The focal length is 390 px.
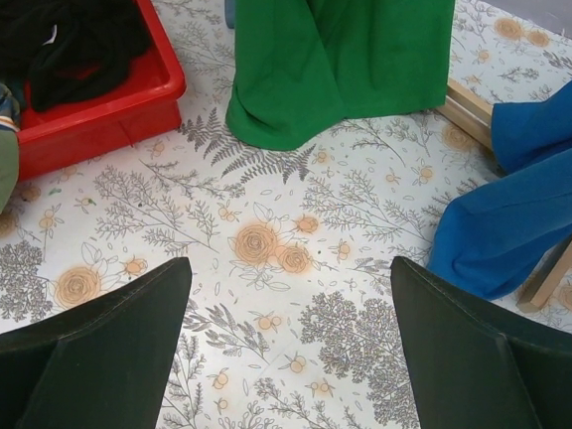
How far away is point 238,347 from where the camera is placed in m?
0.352

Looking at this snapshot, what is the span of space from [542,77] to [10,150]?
59.5cm

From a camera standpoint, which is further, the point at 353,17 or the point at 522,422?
the point at 353,17

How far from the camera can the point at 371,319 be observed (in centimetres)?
36.5

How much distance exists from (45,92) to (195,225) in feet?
0.721

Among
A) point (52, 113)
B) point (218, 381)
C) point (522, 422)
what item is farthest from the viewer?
point (52, 113)

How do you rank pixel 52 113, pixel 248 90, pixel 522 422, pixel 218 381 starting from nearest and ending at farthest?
1. pixel 522 422
2. pixel 218 381
3. pixel 248 90
4. pixel 52 113

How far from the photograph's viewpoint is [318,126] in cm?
43.8

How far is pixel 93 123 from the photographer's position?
1.152ft

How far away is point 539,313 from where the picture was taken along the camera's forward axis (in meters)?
0.371

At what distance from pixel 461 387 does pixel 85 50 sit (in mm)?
472

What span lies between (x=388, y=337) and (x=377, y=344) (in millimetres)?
12

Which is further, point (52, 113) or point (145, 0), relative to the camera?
point (52, 113)

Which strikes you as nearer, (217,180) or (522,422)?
(522,422)

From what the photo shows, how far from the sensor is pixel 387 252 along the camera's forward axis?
1.282ft

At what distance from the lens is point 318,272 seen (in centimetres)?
38.0

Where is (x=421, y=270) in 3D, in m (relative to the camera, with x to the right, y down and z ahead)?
(0.043, 0.018, 0.123)

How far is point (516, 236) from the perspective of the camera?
0.315m

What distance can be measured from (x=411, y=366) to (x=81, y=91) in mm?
450

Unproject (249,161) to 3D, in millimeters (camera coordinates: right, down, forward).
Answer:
(-39, -58, 425)

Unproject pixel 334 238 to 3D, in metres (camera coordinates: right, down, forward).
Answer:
(0.049, 0.025, 0.394)

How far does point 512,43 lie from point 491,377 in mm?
570

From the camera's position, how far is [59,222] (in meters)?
0.390
